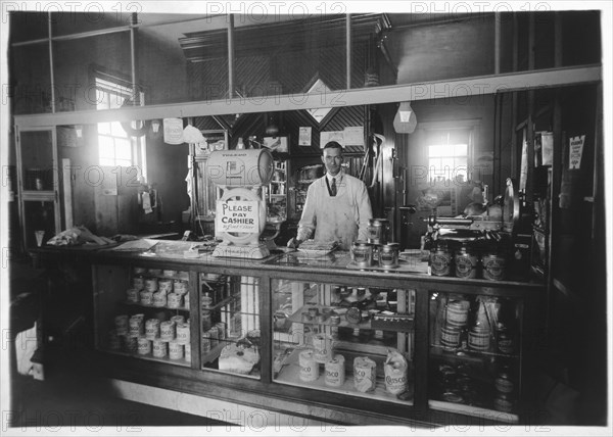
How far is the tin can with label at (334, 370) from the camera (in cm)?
259.6
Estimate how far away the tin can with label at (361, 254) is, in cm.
252.7
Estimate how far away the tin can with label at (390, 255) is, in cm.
247.9
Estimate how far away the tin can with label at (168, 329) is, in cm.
306.4
